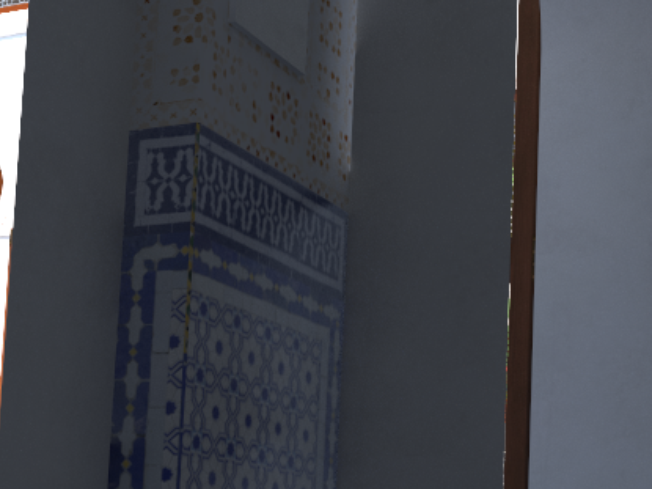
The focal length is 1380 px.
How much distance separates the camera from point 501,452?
1.34m

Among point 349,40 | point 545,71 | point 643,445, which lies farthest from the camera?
point 545,71

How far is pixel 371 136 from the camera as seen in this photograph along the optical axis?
1.48 meters

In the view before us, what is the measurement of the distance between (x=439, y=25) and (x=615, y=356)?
2.27 ft

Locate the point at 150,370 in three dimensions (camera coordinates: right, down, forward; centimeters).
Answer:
(-15, 11, 117)

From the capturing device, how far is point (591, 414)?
1967 mm

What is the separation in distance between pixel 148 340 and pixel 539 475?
37.6 inches

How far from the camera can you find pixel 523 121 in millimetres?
2394

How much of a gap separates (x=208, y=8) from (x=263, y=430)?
1.25ft

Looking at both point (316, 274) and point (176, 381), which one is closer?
point (176, 381)

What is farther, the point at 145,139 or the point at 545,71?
the point at 545,71

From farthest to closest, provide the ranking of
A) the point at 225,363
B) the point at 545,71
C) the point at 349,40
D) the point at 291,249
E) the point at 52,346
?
the point at 545,71, the point at 349,40, the point at 291,249, the point at 225,363, the point at 52,346

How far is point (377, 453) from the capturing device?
139cm

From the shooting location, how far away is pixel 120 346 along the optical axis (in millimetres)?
1191

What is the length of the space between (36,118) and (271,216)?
0.28m

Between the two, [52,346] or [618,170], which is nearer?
[52,346]

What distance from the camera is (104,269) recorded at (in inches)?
46.7

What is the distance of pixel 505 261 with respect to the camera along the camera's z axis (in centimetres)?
138

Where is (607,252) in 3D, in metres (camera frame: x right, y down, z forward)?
(0.41, 0.01, 2.02)

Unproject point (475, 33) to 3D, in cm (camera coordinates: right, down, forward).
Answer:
(15, -21, 146)

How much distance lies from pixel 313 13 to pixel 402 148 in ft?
0.54

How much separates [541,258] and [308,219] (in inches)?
29.5

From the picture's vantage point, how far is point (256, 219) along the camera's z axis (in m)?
1.29
